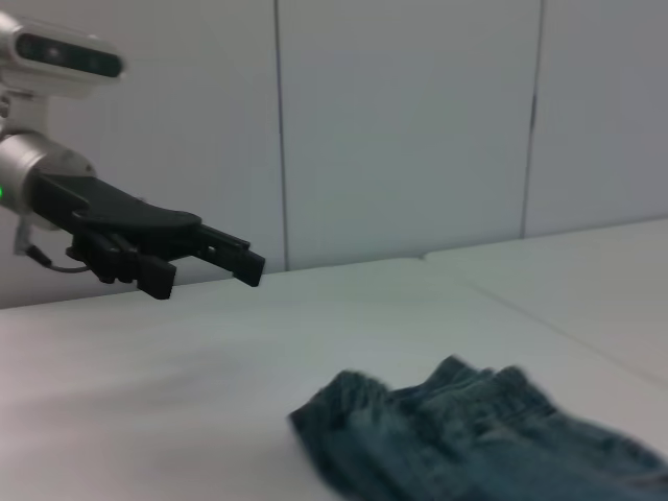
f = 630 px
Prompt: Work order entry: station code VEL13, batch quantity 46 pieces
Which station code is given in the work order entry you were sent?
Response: VEL13

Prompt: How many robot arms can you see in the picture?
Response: One

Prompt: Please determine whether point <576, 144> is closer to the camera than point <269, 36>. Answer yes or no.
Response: no

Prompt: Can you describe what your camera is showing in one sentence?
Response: A crumpled blue denim-like garment lies on a white surface in front of pale wall panels, with a robot arm and its black gripper at the left.

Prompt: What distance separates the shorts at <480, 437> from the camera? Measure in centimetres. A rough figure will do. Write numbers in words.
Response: forty-five centimetres

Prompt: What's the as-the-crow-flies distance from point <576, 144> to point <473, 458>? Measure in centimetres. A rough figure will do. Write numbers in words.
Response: sixty-five centimetres

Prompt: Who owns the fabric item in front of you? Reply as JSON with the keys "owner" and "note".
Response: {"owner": null, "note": "I can't tell from the photo who owns it."}

